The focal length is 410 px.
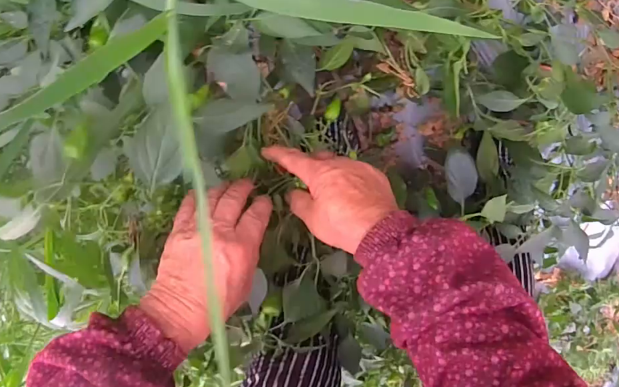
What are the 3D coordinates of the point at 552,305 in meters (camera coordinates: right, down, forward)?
(0.633, 0.277, 0.891)

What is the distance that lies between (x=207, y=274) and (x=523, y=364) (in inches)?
9.21

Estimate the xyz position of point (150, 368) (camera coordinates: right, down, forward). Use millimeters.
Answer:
(-110, 126, 257)

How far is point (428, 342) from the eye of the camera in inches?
10.54

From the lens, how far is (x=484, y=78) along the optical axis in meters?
0.45

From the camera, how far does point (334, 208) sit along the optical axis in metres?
0.33

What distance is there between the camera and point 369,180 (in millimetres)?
351

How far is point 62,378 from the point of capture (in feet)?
0.81

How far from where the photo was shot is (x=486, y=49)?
425 millimetres

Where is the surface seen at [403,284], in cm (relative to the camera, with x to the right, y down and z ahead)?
(6.8, 6.5, 28.6)

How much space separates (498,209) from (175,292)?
33.5cm

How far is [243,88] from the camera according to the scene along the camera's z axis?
1.115 ft

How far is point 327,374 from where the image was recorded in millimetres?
412

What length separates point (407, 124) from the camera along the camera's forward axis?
64.7 cm
